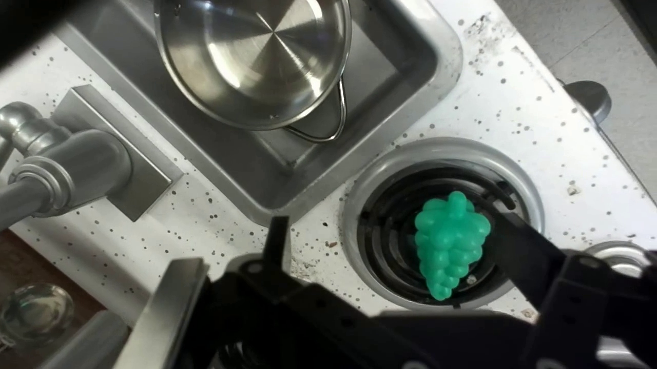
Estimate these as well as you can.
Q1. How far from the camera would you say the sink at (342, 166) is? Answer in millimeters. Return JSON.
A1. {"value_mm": 254}

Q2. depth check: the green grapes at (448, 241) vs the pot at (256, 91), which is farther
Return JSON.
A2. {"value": "pot"}

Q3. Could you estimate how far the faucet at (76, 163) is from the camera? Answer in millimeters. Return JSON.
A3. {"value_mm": 221}

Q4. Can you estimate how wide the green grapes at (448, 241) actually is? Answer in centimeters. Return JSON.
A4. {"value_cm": 4.0}

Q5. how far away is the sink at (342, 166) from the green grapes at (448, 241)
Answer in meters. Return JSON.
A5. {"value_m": 0.086}

